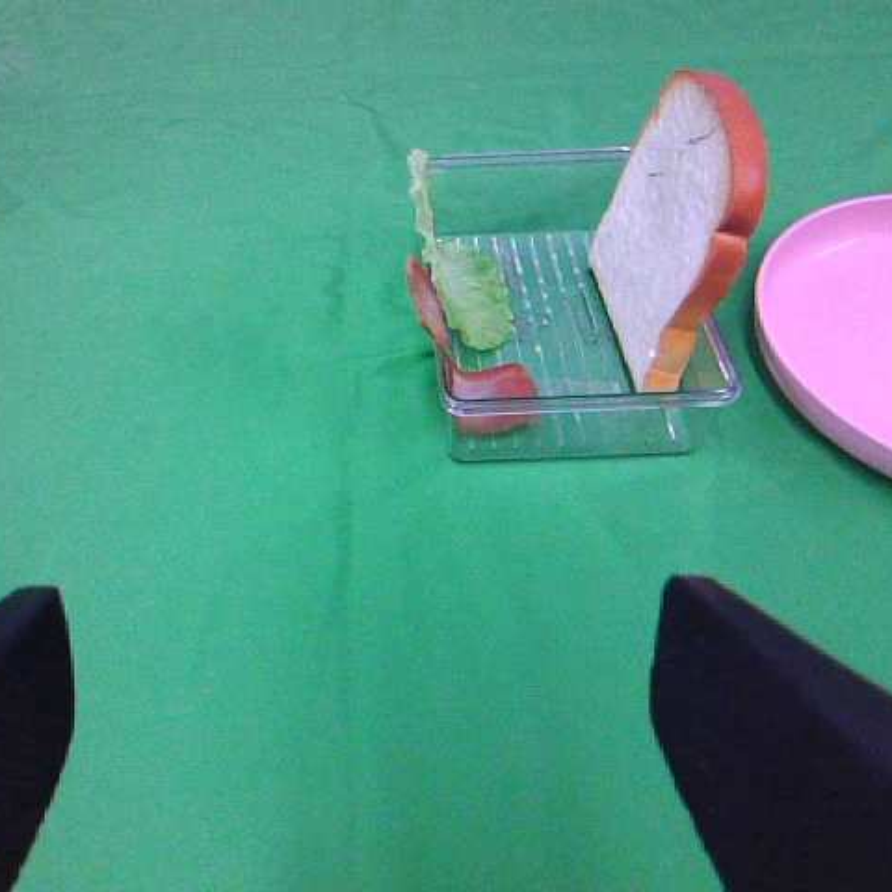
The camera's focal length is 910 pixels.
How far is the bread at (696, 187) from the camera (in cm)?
43.3
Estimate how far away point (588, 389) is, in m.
0.471
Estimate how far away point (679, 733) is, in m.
0.113
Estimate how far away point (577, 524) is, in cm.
41.9
